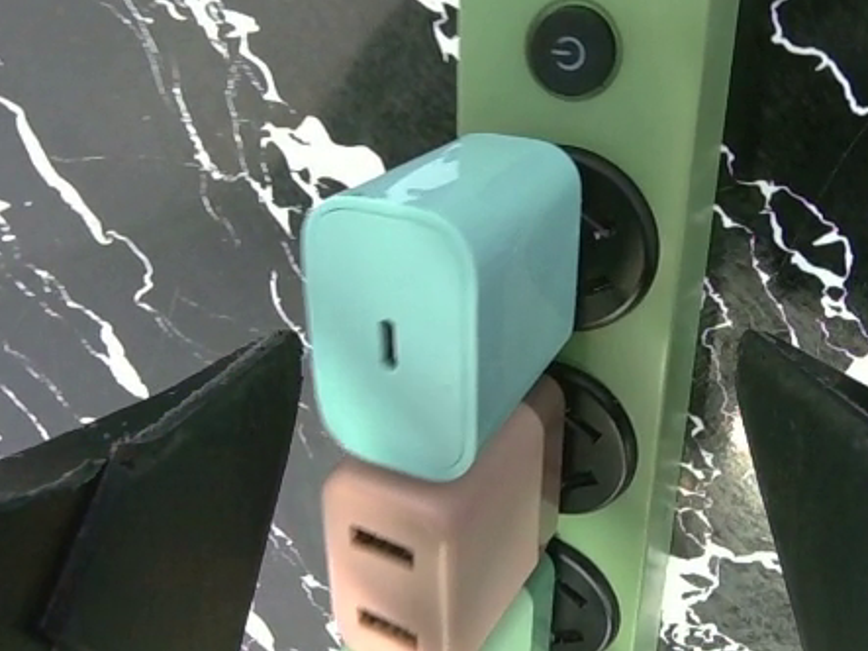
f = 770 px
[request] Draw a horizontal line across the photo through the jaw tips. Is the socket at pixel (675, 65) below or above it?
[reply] Above
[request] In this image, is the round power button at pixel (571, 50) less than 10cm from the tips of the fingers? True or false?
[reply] True
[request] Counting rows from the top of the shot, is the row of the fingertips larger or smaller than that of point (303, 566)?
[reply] Smaller
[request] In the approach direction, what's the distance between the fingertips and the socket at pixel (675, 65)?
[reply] Approx. 2.4cm
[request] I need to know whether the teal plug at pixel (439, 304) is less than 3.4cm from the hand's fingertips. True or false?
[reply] False
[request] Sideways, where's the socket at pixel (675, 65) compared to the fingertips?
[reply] Right by 2.7cm
